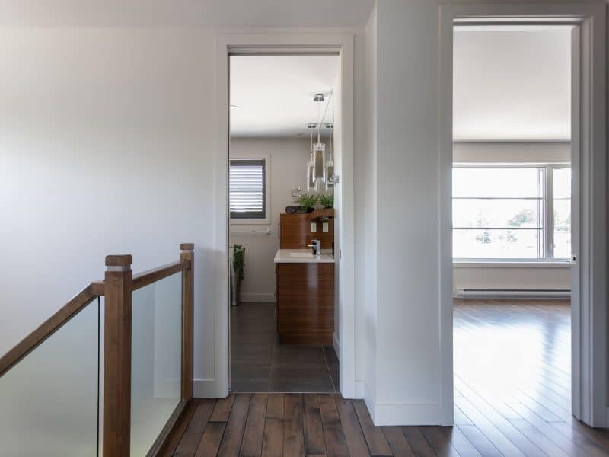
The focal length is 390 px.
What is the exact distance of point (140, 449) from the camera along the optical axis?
1672 mm

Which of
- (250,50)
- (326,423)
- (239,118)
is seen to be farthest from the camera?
(239,118)

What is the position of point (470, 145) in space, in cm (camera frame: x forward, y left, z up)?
(649, -279, 140)

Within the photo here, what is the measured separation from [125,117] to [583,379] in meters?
3.20

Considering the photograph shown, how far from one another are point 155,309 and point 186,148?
3.69 ft

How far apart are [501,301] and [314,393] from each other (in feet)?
15.4

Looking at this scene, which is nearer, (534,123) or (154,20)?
(154,20)

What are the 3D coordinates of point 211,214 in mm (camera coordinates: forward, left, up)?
(2533, 613, 93)

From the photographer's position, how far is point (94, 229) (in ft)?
8.34

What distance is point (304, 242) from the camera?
4.95 metres

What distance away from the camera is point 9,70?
8.25 feet

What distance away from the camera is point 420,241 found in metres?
2.19

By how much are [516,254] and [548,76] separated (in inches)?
141

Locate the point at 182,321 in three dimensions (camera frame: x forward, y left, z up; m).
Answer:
(2.34, 0.74, -0.57)

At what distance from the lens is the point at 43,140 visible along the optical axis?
254 centimetres

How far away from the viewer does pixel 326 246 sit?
464 centimetres

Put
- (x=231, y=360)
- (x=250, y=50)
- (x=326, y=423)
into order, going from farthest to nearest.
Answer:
(x=231, y=360), (x=250, y=50), (x=326, y=423)

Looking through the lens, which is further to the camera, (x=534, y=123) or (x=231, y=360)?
(x=534, y=123)

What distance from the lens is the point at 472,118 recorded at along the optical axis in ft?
17.0

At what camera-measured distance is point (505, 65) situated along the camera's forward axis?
3475 millimetres

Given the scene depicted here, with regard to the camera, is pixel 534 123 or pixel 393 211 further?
pixel 534 123

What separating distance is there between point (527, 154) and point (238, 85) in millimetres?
5162

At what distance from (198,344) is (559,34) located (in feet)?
11.4
